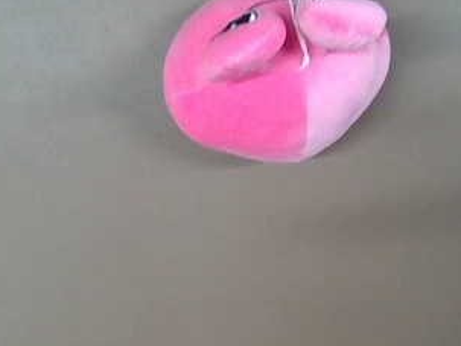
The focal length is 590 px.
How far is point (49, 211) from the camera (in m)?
0.585
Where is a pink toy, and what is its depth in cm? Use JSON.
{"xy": [279, 63], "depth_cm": 39.0}
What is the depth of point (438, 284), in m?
0.593
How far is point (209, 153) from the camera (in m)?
0.565
